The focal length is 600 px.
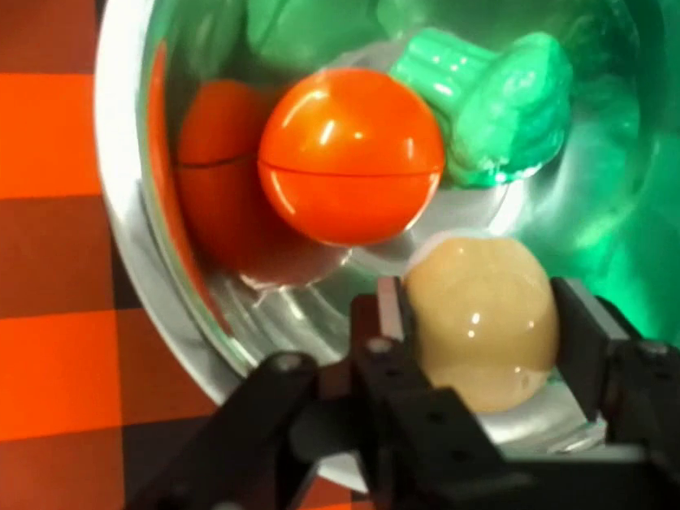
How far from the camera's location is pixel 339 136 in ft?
0.551

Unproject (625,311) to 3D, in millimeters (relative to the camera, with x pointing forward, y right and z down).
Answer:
(186, 91, 18)

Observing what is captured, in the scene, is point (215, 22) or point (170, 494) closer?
point (170, 494)

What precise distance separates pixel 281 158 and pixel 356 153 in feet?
0.069

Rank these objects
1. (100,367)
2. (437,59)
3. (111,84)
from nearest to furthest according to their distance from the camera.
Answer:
(111,84), (437,59), (100,367)

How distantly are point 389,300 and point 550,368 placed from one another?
4.4cm

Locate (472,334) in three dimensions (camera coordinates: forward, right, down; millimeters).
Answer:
(141, 32, 19)

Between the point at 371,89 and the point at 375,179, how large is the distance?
26 millimetres

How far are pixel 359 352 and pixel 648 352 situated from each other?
0.200 ft

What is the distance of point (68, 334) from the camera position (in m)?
0.204

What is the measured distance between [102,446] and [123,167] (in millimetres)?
116

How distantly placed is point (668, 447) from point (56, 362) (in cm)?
18.4

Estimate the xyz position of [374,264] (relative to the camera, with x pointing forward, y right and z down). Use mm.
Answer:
(212, 12, 3)

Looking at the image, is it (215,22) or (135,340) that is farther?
(135,340)

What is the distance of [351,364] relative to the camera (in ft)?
0.420

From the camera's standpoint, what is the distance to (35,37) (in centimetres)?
19.7

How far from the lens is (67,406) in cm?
20.5

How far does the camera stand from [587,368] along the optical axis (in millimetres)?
141

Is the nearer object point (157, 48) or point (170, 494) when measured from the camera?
point (170, 494)

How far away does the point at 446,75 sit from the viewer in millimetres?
182

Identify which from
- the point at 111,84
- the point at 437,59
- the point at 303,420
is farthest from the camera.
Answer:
the point at 437,59

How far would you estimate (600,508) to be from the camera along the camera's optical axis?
0.085 m

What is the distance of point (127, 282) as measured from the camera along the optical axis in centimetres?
20.6
